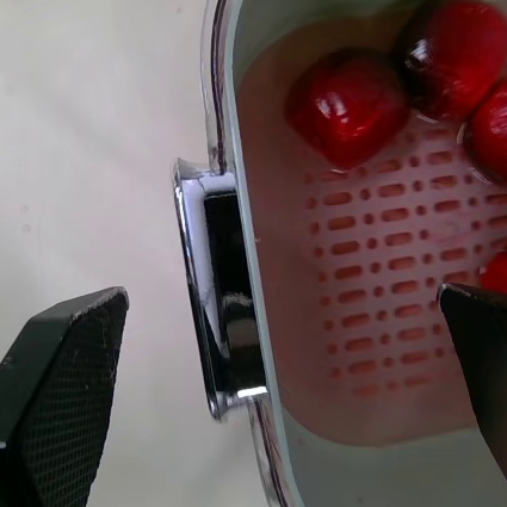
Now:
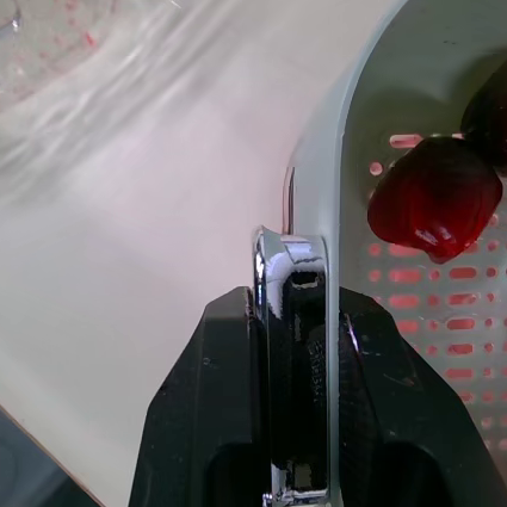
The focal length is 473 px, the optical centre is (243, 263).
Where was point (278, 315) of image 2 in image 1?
moved
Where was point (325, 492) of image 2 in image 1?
on the gripper
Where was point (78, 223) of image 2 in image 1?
out of view
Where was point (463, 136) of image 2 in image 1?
moved
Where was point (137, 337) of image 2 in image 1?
[14, 309]
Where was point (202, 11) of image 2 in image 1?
out of view
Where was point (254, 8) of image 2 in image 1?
out of view
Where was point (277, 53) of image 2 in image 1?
out of view
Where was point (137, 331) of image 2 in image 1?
[13, 300]
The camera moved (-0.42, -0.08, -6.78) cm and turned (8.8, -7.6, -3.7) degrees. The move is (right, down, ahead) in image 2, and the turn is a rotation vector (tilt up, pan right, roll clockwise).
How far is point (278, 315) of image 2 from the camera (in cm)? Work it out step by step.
Match in image 1: it moved, so can't triangulate
Depth ~ 7.2 cm
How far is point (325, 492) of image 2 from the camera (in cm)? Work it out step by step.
Match in image 1: it moves with the camera, so can't triangulate
Depth ~ 7.1 cm
